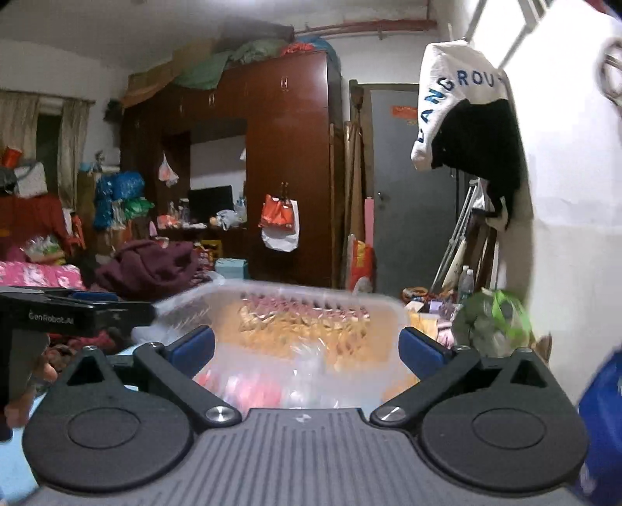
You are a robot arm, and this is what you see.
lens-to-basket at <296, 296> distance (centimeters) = 39.9
